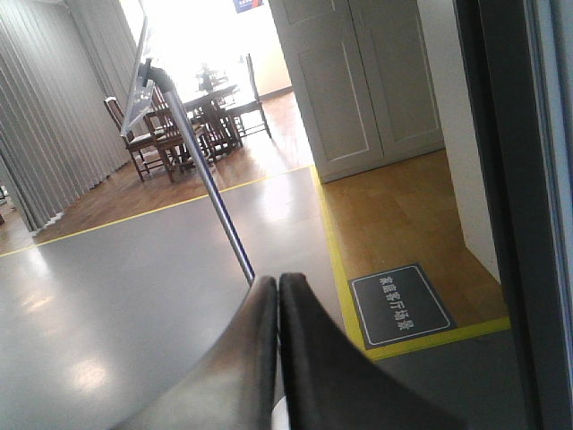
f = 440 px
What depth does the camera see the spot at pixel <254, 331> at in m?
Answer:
0.09
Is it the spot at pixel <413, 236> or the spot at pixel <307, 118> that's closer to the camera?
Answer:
spot at pixel <413, 236>
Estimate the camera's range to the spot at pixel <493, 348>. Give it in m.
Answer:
1.30
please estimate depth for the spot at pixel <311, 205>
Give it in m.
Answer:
2.75
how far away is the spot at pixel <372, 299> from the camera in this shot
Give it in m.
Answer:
1.70
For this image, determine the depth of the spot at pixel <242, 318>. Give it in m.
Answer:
0.09
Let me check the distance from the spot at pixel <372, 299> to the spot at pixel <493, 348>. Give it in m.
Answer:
0.48
